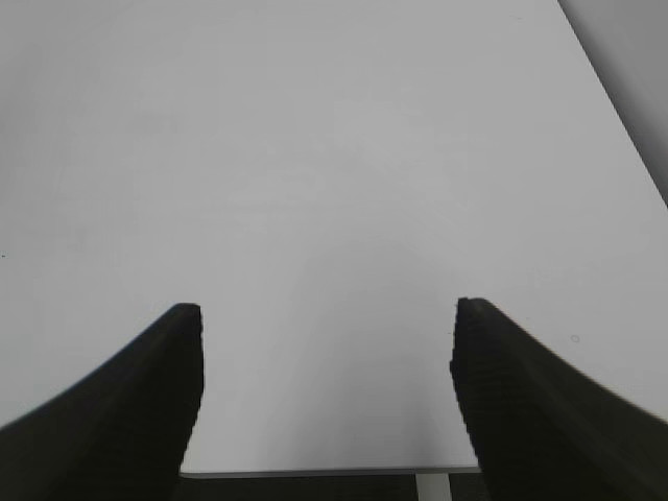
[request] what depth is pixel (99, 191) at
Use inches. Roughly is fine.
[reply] Approximately 18 in
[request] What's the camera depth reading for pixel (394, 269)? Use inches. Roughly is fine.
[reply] Approximately 16 in
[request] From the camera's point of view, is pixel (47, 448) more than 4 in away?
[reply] No
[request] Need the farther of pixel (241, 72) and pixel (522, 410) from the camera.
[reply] Pixel (241, 72)
